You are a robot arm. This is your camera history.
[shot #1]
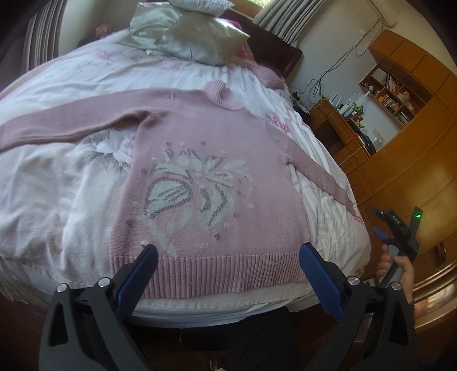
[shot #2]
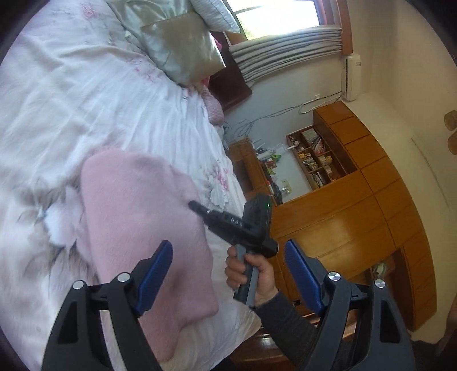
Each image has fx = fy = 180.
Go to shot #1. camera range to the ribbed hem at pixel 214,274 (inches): 11
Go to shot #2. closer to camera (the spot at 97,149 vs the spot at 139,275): spot at 139,275
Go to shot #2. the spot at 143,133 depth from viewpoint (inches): 15
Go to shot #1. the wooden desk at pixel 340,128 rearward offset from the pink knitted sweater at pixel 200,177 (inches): 56
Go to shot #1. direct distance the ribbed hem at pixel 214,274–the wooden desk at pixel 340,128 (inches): 89
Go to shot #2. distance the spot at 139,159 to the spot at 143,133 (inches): 7
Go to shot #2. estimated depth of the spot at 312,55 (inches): 55
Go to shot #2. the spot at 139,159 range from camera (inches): 9
